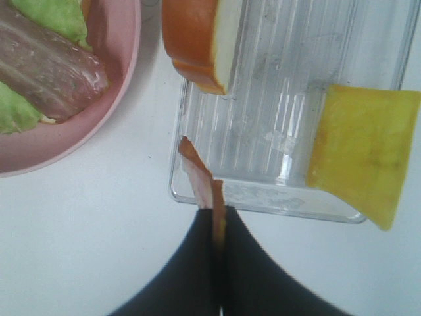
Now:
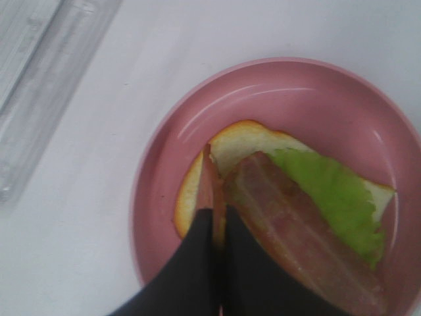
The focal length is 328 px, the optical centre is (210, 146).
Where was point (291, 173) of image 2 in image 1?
out of view
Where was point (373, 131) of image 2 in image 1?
out of view
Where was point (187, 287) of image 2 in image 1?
on the gripper
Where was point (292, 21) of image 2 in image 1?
out of view
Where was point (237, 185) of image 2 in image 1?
out of view
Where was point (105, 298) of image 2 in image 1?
out of view
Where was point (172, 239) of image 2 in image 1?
out of view
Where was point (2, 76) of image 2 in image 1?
out of view
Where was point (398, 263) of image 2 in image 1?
[125, 39]
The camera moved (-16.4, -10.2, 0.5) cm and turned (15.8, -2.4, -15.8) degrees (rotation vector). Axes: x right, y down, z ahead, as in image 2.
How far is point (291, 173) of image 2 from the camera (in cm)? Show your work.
Match in image 1: out of view, so can't triangulate
Depth by eye ≈ 21.9 cm
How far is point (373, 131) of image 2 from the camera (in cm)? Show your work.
Match in image 1: out of view, so can't triangulate
Depth by eye ≈ 24.7 cm
